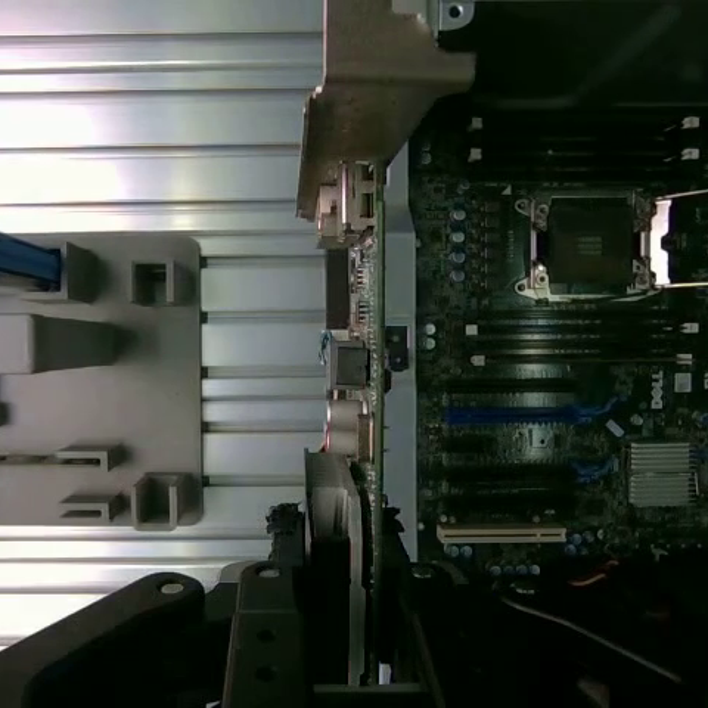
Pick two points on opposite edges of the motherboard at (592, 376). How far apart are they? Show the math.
True size ≈ 30.6 cm
Endpoints: (592, 112), (592, 556)
Size in the image = 556 − 112 = 444 px
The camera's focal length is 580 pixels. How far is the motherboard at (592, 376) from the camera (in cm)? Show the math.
Depth = focal length × true size / size in the image = 580 × 30.6 / 444 = 40.0 cm
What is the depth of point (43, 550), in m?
0.428
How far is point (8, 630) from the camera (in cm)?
43.1
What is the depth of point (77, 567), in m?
0.428
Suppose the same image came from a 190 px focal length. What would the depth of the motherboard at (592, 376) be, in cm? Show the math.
Depth = focal length × true size / size in the image = 190 × 30.6 / 444 = 13.1 cm
